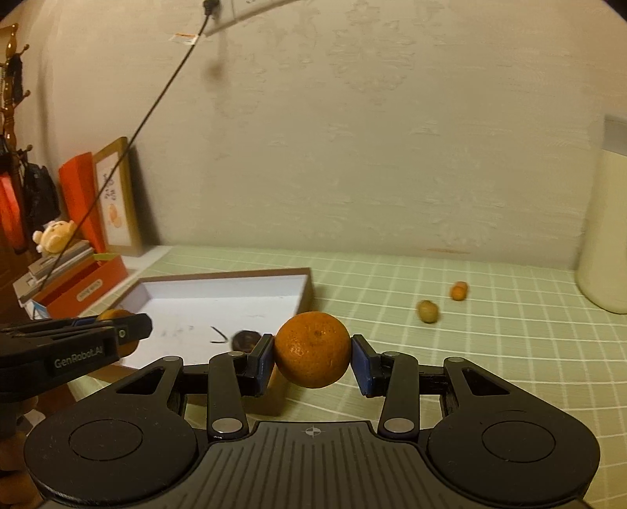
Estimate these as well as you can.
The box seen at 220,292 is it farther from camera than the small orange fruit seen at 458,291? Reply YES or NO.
YES

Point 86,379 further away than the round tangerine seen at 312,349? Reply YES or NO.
YES

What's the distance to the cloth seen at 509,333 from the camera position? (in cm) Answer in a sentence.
In this image, the depth of the cloth seen at 509,333 is roughly 28.2 cm.

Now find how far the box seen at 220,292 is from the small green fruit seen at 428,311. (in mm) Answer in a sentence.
In the real scene, the small green fruit seen at 428,311 and the box seen at 220,292 are separated by 308 mm, point to point.

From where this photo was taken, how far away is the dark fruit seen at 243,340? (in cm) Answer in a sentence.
The distance between the lens and the dark fruit seen at 243,340 is 31.8 cm.

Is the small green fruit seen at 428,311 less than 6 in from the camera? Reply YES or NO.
NO

